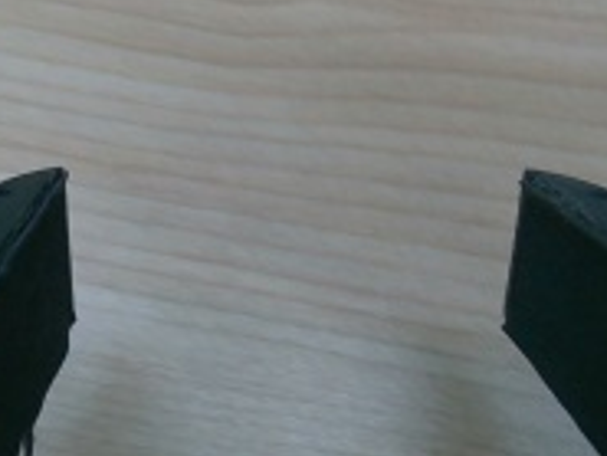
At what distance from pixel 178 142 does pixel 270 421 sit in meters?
0.056

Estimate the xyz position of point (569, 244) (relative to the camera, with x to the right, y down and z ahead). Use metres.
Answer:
(0.031, 0.002, 0.088)

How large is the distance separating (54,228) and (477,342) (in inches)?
2.91

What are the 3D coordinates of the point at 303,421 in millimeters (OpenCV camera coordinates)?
(0, 31, 117)

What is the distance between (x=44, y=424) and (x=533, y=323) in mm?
76

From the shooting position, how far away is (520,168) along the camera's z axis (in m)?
0.142

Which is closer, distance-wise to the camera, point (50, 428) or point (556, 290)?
point (556, 290)

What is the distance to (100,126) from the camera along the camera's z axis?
5.52 inches

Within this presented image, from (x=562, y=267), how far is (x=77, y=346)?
7.7 centimetres

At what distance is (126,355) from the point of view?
4.71 inches

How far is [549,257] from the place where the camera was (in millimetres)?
92

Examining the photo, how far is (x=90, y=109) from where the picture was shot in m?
0.142

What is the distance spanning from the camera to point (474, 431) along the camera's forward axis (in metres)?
0.119

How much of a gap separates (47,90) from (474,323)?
95mm

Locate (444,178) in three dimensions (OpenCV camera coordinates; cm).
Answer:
(2.7, -1.0, 14.0)

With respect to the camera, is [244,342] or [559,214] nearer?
[559,214]

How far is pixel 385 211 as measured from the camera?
0.135m

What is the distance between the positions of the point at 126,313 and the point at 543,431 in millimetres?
70

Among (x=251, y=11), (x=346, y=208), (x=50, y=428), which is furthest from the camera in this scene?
(x=251, y=11)

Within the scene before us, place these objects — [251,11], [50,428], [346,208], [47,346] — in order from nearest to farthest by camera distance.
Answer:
[47,346]
[50,428]
[346,208]
[251,11]

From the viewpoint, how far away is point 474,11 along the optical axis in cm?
16.2

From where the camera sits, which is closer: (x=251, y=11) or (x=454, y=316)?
(x=454, y=316)

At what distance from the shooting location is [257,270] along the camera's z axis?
0.128 metres
